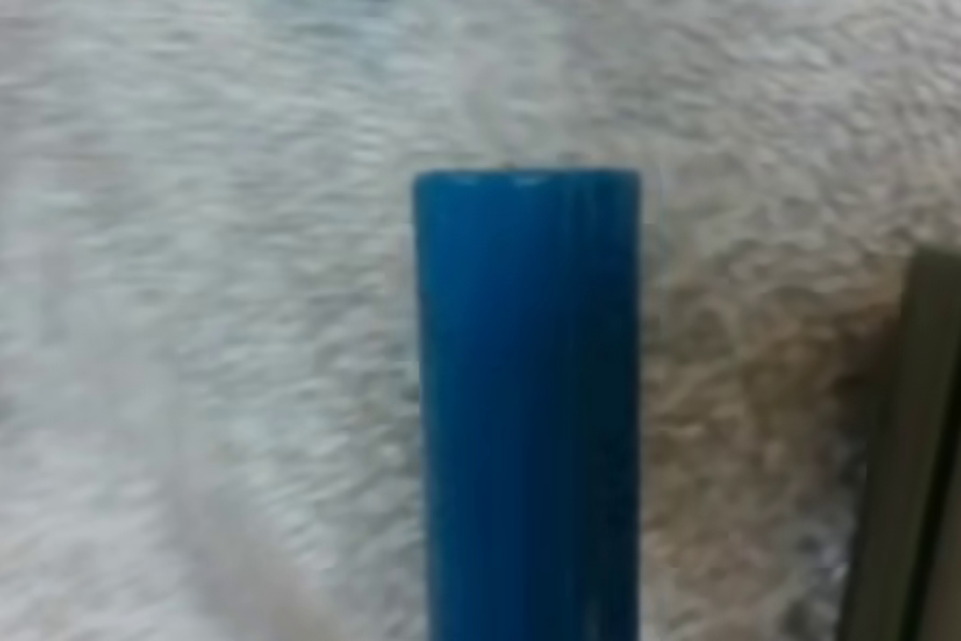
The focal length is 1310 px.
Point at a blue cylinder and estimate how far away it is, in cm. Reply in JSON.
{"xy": [529, 504], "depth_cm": 8.6}
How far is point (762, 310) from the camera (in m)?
0.127
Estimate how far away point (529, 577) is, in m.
0.087
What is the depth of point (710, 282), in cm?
12.7
